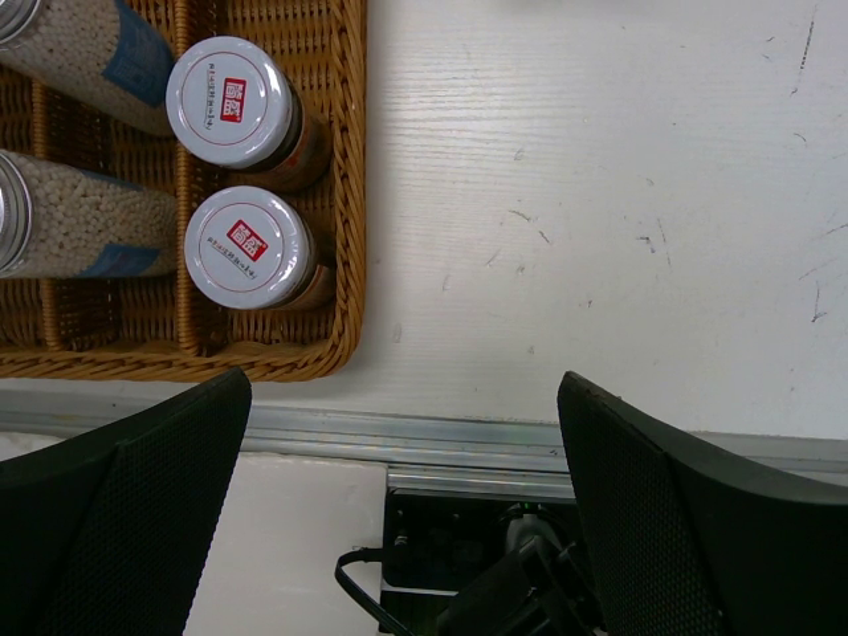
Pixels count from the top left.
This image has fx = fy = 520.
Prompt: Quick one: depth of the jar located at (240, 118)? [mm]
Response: About 253 mm from the camera.

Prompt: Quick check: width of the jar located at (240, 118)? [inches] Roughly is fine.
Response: Best guess: 2 in.

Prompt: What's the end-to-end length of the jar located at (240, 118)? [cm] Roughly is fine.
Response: It comes to about 10 cm.

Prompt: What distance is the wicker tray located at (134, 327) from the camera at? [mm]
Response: 367 mm from the camera.

